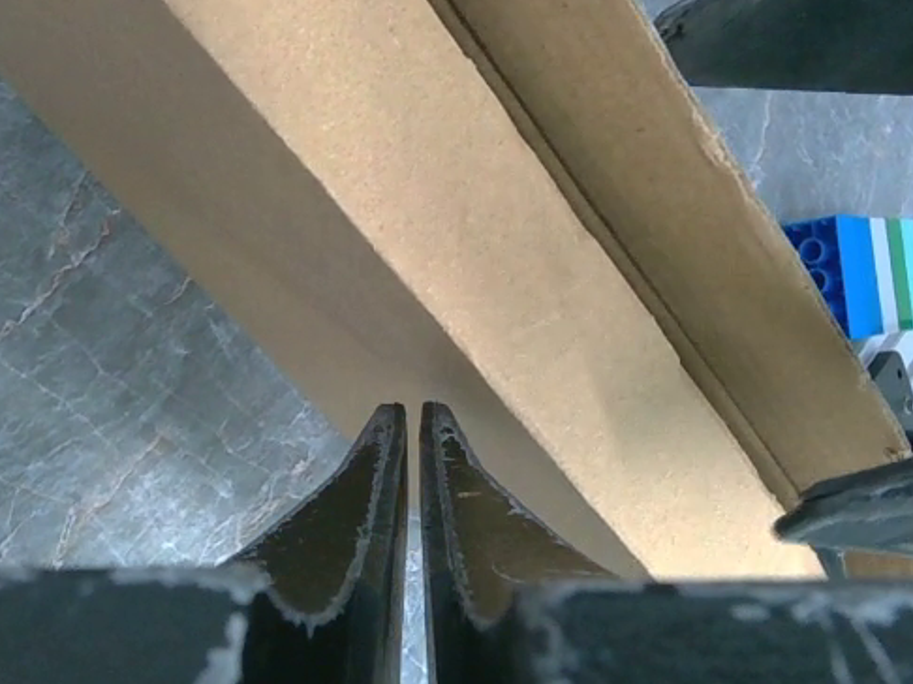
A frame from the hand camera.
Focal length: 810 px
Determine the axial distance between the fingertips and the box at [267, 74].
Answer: That'd be 1.4 centimetres.
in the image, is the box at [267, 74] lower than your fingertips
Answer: No.
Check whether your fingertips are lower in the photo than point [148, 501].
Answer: No.
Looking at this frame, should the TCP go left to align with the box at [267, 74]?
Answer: Yes.
